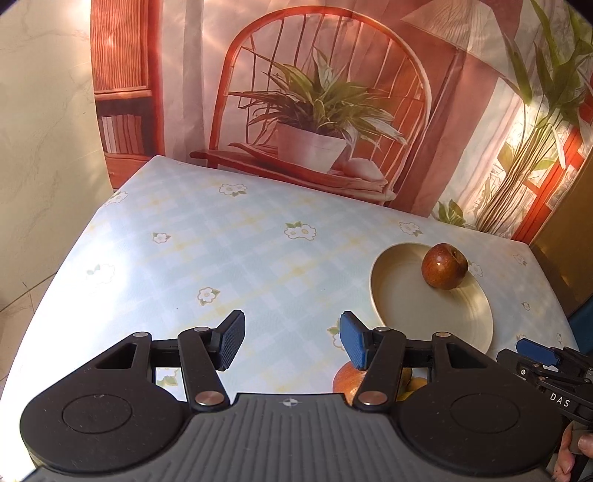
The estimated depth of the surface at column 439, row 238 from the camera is 0.424 m.
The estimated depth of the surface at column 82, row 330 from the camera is 0.223 m.
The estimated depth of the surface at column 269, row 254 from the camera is 0.339 m.
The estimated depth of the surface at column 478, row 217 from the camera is 0.565 m.
